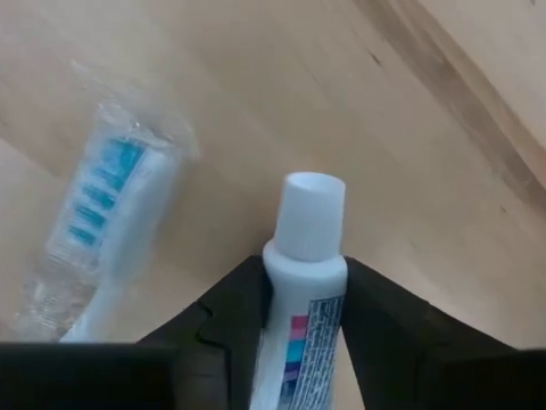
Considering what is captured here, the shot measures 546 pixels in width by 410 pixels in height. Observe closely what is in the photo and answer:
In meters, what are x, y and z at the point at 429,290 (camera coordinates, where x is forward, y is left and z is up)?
(0.123, -0.053, -0.029)

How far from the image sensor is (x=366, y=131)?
103 millimetres

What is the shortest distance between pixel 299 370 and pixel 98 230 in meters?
0.06

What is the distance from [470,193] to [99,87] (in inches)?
4.30

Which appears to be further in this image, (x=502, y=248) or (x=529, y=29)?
(x=502, y=248)

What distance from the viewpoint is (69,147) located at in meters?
0.09

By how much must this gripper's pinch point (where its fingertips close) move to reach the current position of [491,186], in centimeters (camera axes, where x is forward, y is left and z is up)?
(0.5, -5.8, 2.6)

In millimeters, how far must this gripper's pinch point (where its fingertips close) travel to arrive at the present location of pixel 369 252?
21

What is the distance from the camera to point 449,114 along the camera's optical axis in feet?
0.34

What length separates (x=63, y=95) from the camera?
90 millimetres

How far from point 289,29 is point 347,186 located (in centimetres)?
4.5

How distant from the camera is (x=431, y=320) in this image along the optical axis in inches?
2.65

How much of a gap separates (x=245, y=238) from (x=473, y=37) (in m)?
0.08

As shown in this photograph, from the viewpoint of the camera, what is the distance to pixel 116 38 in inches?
3.45

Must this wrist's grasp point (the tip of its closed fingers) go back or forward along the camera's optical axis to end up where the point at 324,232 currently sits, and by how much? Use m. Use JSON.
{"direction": "back", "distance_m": 0.019}

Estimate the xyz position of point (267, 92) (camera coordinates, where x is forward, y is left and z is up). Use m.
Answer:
(0.096, 0.001, 0.029)

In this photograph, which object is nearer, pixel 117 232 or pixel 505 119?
pixel 117 232

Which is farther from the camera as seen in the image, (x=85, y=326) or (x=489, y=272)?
(x=489, y=272)

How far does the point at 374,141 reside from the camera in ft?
0.34

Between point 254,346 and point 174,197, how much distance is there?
4.5 cm

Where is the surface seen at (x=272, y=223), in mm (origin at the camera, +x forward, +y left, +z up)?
(108, 0, -6)

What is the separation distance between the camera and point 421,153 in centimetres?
10.8

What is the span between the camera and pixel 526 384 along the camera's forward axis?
0.04m

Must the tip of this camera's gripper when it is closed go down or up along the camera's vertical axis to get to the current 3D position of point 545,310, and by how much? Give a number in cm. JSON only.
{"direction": "down", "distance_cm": 1.9}
